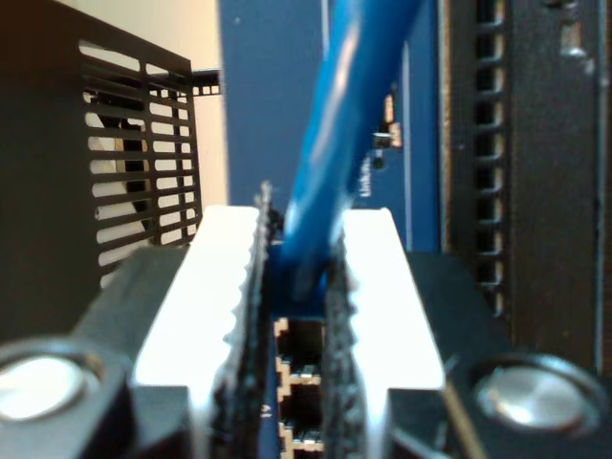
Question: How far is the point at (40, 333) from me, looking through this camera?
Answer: 30.8 centimeters

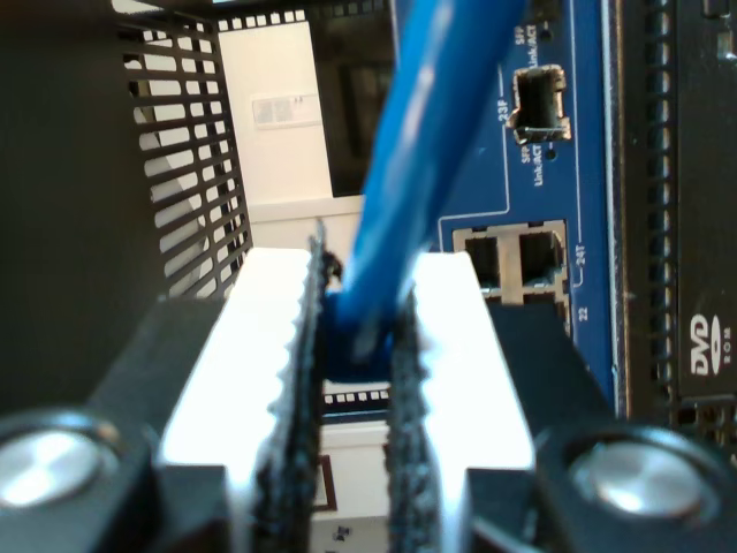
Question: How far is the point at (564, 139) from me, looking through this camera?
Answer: 15.6 centimeters

